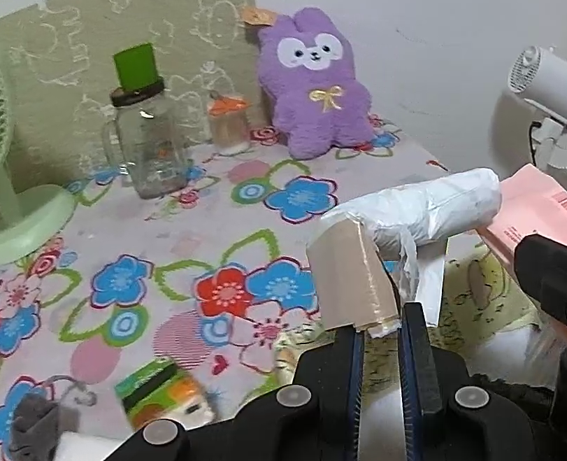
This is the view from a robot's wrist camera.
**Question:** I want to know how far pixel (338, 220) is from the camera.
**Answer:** 4.3 in

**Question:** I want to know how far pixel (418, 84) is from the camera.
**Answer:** 27.5 in

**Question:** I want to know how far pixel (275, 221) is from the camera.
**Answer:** 18.0 in

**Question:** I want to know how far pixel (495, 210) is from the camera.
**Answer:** 4.9 in

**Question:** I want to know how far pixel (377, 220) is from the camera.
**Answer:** 4.3 in

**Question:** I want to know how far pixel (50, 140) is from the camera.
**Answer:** 23.6 in

